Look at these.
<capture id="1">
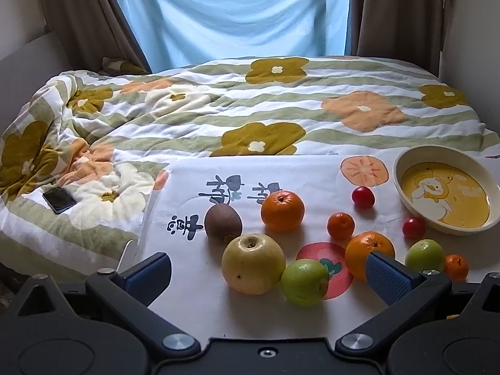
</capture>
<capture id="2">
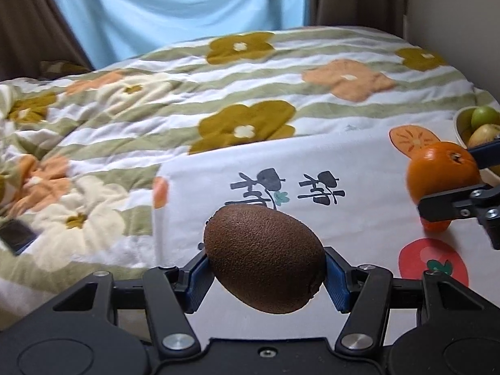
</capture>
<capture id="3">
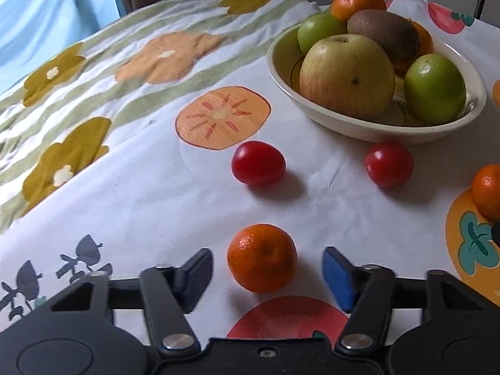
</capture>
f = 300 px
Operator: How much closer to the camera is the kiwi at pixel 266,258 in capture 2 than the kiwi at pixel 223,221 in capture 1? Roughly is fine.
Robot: 27 centimetres
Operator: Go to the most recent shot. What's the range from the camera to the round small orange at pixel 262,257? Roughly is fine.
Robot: 15 centimetres
